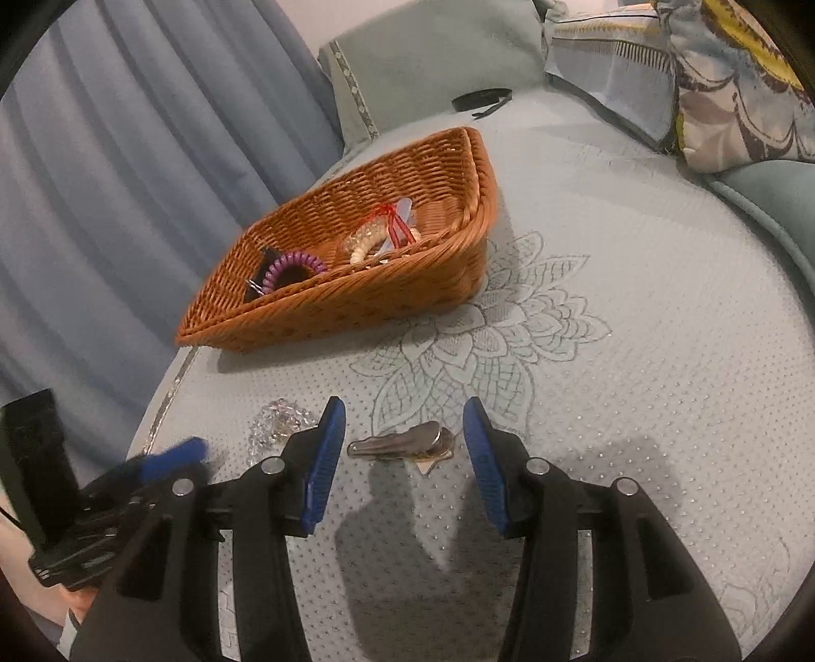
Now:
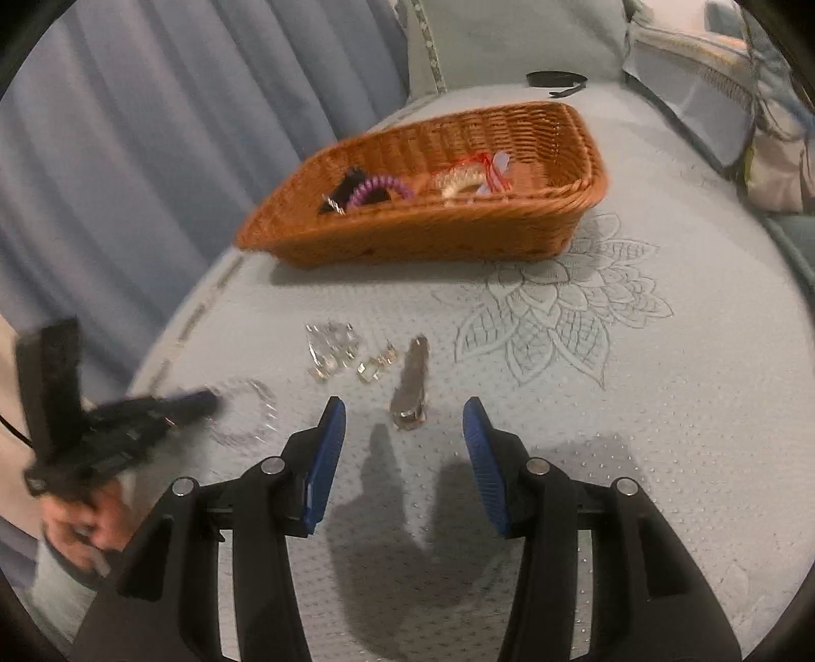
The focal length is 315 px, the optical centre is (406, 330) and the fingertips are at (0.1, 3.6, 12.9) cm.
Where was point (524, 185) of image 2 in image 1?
[437, 225]
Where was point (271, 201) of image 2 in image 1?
[205, 290]
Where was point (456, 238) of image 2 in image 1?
[362, 304]
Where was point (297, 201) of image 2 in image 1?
[228, 287]
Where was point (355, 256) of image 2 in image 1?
[279, 338]
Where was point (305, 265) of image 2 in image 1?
[241, 352]
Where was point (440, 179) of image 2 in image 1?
[347, 242]
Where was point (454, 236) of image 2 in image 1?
[359, 302]
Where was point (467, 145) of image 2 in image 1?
[379, 197]
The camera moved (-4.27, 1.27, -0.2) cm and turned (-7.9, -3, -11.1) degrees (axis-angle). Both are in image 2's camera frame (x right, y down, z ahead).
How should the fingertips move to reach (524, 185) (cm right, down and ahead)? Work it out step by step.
In image 1: (437, 225)
Lens distortion: too large to triangulate
Estimated depth ≈ 22.6 cm
Right of the camera ≈ 9.7 cm
Down from the camera ≈ -12.0 cm
From the fingertips = (right, down, depth) - fingertips = (9.7, -12.0, 22.6) - (0.1, 3.6, 12.9) = (9.6, -15.6, 9.7) cm
Between the fingers? no
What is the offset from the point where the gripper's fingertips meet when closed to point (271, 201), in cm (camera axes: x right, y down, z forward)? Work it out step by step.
In image 1: (205, 290)
Lens distortion: too large to triangulate
Estimated depth ≈ 27.4 cm
Right of the camera ≈ -13.5 cm
Down from the camera ≈ -12.9 cm
From the fingertips = (right, down, depth) - fingertips = (-13.5, -12.9, 27.4) - (0.1, 3.6, 12.9) = (-13.6, -16.5, 14.5) cm
Between the fingers? no
